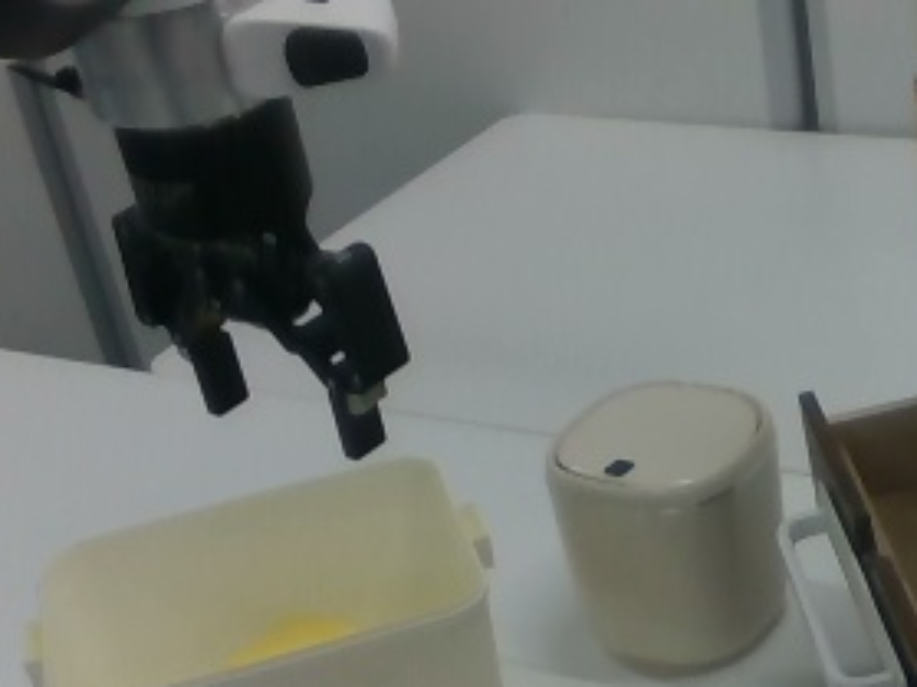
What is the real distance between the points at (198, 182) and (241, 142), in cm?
2.4
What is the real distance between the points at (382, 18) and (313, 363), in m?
0.155
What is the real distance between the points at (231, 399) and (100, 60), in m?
0.205
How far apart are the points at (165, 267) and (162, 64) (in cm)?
15.5
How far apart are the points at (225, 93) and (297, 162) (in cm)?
5.6
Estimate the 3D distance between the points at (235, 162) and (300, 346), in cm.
8.7
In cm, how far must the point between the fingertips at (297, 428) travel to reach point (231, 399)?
4.4
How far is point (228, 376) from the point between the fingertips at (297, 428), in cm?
4.7
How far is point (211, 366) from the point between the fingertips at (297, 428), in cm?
5.2
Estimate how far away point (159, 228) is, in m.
0.850
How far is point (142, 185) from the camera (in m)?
0.842
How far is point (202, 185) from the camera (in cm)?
83.1
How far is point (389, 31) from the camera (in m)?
0.821
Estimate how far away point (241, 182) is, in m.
0.835
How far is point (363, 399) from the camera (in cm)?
89.4
